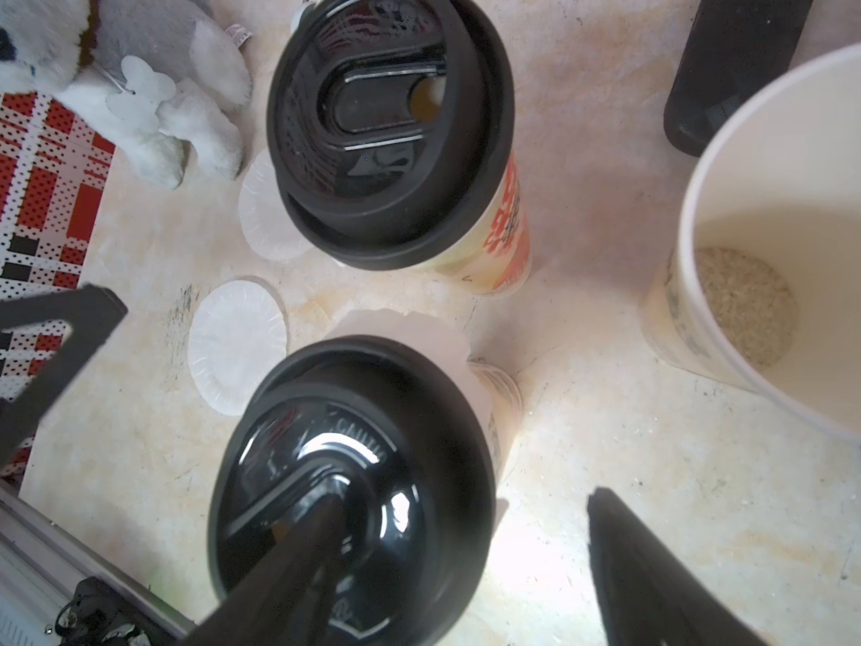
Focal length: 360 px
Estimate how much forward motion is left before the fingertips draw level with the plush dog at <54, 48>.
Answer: 9.5 inches ahead.
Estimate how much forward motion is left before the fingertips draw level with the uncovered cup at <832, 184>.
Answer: 2.6 inches ahead.
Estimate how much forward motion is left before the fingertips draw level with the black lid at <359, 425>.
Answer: 0.4 inches ahead.
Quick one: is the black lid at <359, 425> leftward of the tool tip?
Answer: yes
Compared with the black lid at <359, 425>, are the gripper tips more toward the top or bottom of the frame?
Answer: The gripper tips are nearer the bottom of the frame than the black lid at <359, 425>.
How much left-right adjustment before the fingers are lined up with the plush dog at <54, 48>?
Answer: 11.4 inches left or so.
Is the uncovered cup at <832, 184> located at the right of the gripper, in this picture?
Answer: yes
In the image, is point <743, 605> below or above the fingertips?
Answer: Point <743, 605> appears below the fingertips in the image.
